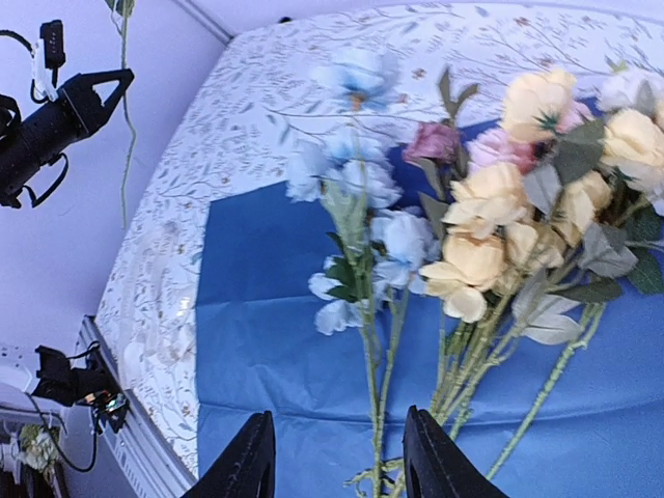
Relative to the yellow flower @ column 537, row 95, is a leftward gripper move in the camera view a move away from or toward it?
Answer: Away from.
Hauling the yellow flower @ column 537, row 95 over to the pale blue flower @ column 309, row 165, which side of the yellow flower @ column 537, row 95 is the leading side, left or right?
Answer: Left.
Which of the pale blue flower @ column 309, row 165 or the yellow flower @ column 537, row 95 would a ball rolled straight from the camera at constant speed hit first, if aimed at each in turn?
Answer: The yellow flower.
